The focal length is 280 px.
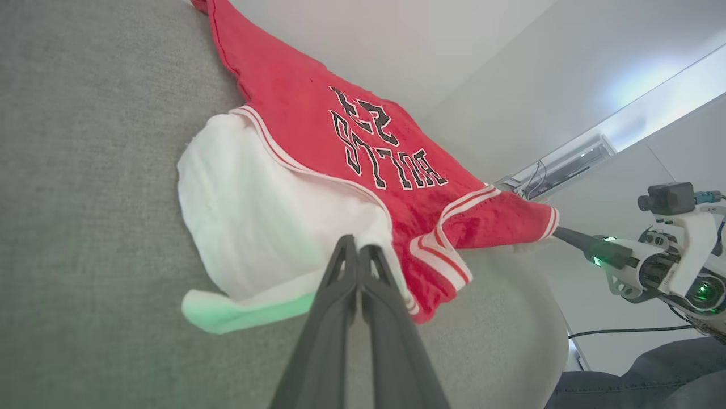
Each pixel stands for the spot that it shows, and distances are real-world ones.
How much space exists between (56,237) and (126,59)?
0.466 feet

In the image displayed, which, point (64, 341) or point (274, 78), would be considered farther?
point (274, 78)

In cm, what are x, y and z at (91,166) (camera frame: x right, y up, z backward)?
(-14.4, 1.6, -14.3)

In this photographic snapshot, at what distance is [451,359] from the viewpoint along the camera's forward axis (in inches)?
9.26

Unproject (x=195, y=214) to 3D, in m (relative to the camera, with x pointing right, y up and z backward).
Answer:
(-0.097, -0.010, -0.162)

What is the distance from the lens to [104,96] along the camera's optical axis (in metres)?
0.169

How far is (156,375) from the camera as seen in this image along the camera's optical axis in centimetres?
11.8

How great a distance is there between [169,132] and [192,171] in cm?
3.7

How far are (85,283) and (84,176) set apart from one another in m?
0.057

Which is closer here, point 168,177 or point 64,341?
point 64,341

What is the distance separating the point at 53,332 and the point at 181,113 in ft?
0.480

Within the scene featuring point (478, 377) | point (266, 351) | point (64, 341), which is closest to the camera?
point (64, 341)

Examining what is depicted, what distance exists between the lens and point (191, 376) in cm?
12.5

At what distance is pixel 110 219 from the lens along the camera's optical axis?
136 millimetres

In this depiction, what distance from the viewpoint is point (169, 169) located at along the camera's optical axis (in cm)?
16.8

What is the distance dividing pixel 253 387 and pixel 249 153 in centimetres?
12.9

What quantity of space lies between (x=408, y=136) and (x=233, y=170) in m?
0.279

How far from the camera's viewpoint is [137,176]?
15.5cm

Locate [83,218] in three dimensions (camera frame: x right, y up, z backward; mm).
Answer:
(-135, -11, -130)

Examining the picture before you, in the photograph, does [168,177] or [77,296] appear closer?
[77,296]

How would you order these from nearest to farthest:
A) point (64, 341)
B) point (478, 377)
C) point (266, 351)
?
point (64, 341), point (266, 351), point (478, 377)

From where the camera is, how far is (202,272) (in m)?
0.151

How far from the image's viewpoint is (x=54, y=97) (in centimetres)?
15.0
